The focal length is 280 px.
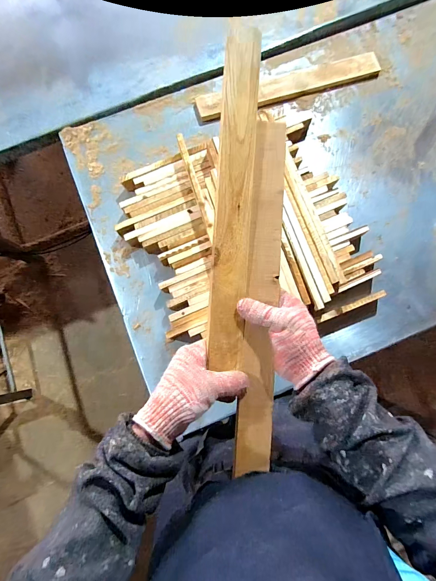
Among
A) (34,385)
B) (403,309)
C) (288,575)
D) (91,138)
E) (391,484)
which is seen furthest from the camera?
(34,385)

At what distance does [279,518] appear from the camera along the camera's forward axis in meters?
0.28

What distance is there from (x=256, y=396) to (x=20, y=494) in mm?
1544

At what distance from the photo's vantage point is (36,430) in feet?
4.26

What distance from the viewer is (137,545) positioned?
0.947 ft

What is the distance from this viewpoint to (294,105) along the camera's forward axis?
846mm

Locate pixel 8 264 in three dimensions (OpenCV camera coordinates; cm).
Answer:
(-106.1, -13.2, 142.7)

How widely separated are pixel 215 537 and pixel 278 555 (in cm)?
6.2

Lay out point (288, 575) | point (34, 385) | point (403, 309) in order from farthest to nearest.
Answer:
point (34, 385) > point (403, 309) > point (288, 575)

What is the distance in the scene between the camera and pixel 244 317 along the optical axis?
374 mm

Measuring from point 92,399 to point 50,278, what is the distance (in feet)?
2.03

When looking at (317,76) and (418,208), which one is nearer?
(418,208)

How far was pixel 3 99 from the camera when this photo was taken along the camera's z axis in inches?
34.32

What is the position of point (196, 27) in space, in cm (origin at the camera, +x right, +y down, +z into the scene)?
(-6.7, -83.4, 89.3)

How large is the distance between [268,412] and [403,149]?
0.86 metres

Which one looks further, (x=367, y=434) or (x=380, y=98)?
(x=380, y=98)

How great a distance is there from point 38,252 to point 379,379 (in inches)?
65.03

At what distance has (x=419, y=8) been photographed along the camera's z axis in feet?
2.98

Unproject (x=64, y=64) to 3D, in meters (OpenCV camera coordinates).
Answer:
(-0.473, -0.698, 0.872)

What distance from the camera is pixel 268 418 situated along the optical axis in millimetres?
389

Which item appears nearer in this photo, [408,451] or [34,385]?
[408,451]

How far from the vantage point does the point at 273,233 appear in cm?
39.5

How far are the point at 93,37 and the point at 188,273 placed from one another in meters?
0.84
